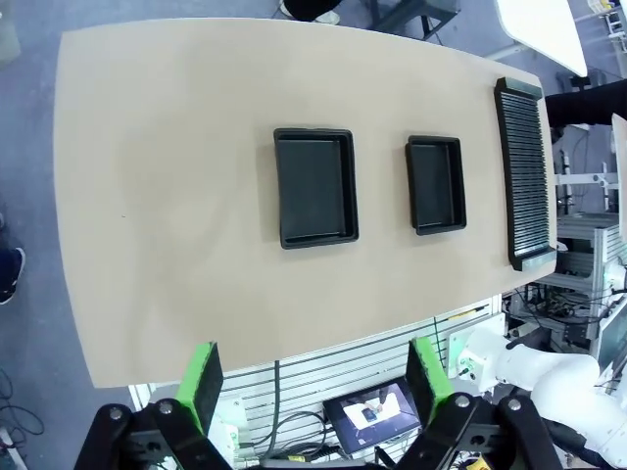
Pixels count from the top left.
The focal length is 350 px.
Hey, can you tell me if the black tray at (x=314, y=157) is narrower than 6 cm?
A: No
B: Yes
A

Versus the black tray at (x=314, y=157), is the long black ribbed rack at (x=516, y=97) further right or further left in the image?
A: right
B: left
A

